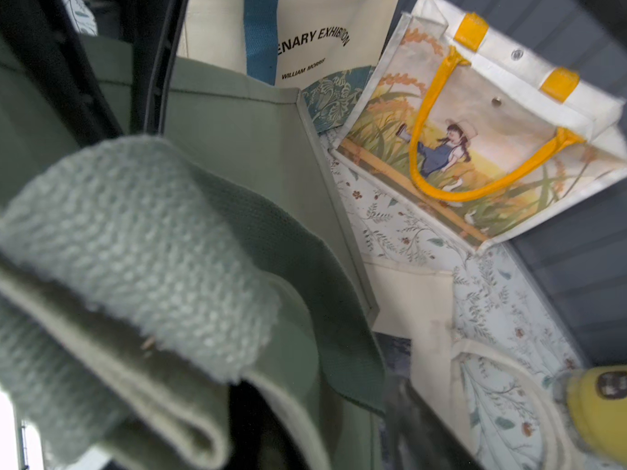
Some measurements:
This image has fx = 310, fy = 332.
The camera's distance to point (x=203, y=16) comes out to 0.285 m.
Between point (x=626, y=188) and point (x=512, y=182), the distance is 0.182 m.
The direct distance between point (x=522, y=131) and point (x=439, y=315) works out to 0.239 m.
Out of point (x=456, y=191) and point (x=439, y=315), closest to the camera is point (x=439, y=315).
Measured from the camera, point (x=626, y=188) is 0.457 m away.
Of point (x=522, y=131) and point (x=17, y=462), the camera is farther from point (x=522, y=131).
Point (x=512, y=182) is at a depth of 0.419 m.
